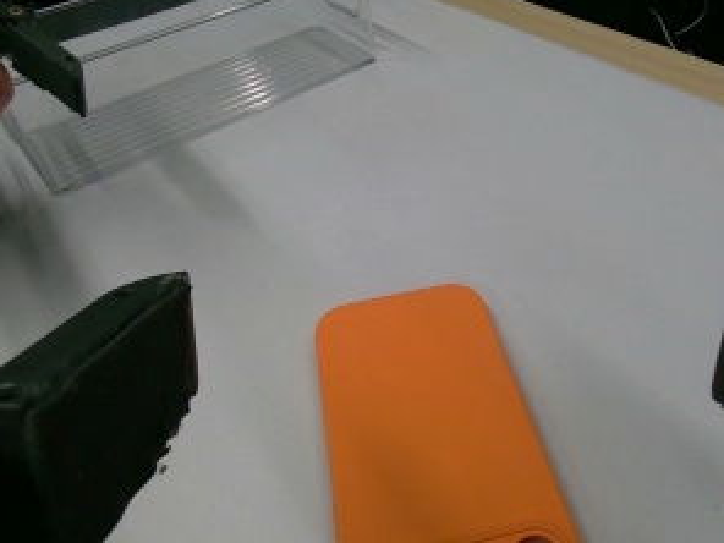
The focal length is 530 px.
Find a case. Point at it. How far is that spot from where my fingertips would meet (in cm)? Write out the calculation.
Where the fingertips would meet: at (443, 280), depth ~ 11.2 cm
Case: at (429, 421), depth ~ 19.6 cm
Forward = object depth - fingertip depth = 19.6 - 11.2 = 8.4 cm
Right of the fingertips ~ 0.1 cm
Down from the fingertips ~ 5.7 cm
Total distance = sqrt(forward**2 + right**2 + down**2) = sqrt(8.4**2 + 0.1**2 + 5.7**2) = 10.2 cm
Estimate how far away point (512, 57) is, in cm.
41.6
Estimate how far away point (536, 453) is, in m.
0.184
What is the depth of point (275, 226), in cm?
29.5
